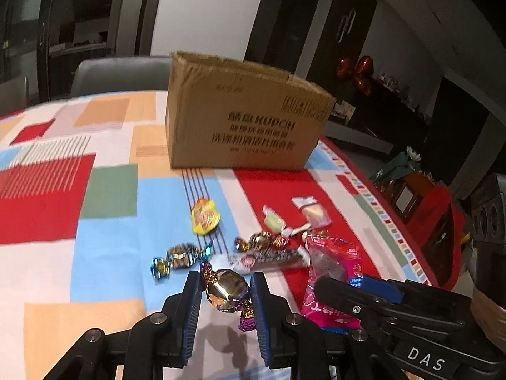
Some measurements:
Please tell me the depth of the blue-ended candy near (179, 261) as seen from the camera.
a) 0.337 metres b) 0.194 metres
b) 0.194 metres
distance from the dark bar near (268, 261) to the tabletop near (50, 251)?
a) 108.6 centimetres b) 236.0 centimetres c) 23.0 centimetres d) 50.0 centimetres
c) 23.0 centimetres
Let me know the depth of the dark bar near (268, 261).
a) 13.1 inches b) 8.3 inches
b) 8.3 inches
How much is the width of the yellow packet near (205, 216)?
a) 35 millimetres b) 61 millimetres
a) 35 millimetres
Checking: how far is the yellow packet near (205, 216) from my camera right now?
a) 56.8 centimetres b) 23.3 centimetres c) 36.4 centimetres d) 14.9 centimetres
b) 23.3 centimetres
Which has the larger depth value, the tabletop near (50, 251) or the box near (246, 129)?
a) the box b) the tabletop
a) the box
